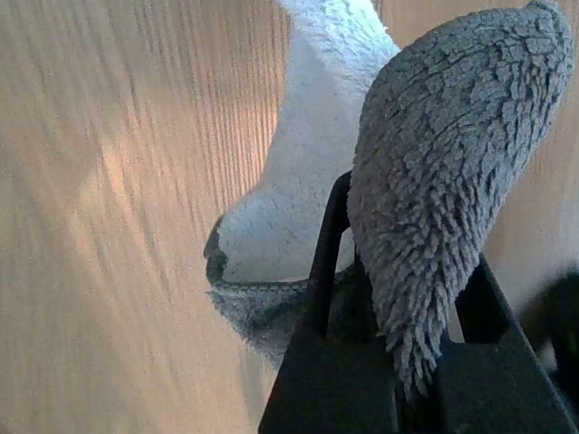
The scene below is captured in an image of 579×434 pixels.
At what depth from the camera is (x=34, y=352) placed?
1.549 feet

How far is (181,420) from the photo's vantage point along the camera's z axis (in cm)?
57.5

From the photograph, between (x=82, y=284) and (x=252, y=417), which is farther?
(x=252, y=417)

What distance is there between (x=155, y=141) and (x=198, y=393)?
29.8 centimetres

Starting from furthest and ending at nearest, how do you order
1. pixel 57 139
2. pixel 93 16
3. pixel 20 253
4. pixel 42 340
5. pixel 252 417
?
pixel 252 417 → pixel 42 340 → pixel 20 253 → pixel 57 139 → pixel 93 16

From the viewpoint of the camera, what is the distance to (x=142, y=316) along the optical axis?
1.527 feet

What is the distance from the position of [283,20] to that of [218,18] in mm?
39

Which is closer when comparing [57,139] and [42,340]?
[57,139]

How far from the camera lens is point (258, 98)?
35.3cm

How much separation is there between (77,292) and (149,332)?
0.077 metres

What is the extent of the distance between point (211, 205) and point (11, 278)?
161mm

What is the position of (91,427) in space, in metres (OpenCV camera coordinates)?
(-0.201, 0.215, 0.556)

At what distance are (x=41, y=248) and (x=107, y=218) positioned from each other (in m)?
0.054

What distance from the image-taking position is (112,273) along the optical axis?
0.429 meters

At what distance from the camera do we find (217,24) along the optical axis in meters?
0.318

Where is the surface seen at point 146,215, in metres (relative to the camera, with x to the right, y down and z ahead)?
(-0.105, -0.001, 0.400)

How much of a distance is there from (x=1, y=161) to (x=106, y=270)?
4.50 inches

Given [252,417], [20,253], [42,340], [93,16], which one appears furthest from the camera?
[252,417]

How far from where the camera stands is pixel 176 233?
1.358ft

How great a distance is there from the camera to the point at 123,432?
1.877ft

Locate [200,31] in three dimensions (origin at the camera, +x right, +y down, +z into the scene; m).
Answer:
(-0.053, -0.112, 0.319)

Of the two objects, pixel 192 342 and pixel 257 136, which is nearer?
pixel 257 136

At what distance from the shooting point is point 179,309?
1.533 feet
